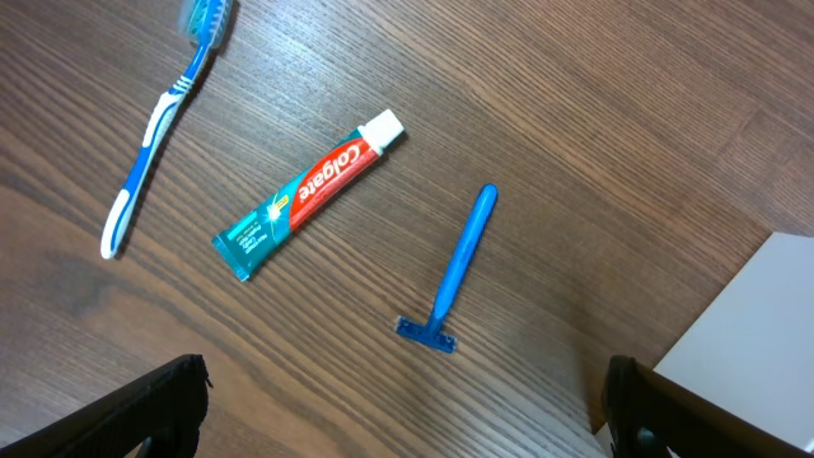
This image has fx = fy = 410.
Prompt: gripper to the toothpaste tube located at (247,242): go left or go right? Return JSON.
Response: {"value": "left"}

Prompt: does the blue razor located at (425,335) fall within 7.5 cm of gripper tips
Return JSON.
Response: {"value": false}

Prompt: What's the remaining forward stroke to the toothpaste tube in cm? Return JSON.
Response: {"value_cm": 16.1}

